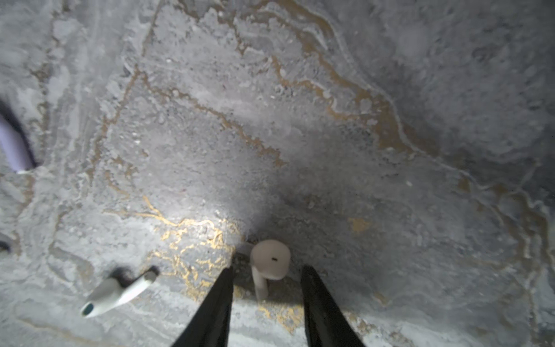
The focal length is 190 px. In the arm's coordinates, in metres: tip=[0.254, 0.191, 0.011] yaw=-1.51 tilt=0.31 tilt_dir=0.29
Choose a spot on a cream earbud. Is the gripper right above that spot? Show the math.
Cream earbud: at (270, 263)
Spot straight below the gripper: (265, 279)
Offset right in the image ≈ 0.003 m
Offset up in the image ≈ 0.009 m
Image right, in the arm's axes = (cos(yaw), sin(yaw)) = (cos(-1.51), sin(-1.51)) = (0.061, -0.998)
Image up, in the arm's axes = (-sin(yaw), cos(yaw)) = (0.998, 0.061)
Move = offset right × image right + offset up × image up = 0.003 × (0.061, -0.998) + 0.009 × (0.998, 0.061) = (0.009, -0.002) m
New position = tip + move = (0.254, 0.191) + (0.009, -0.002) = (0.263, 0.189) m
Distance to move = √(0.009² + (-0.002)²) = 0.009 m
Lined up (within 0.02 m)? 0.009 < 0.02, so yes
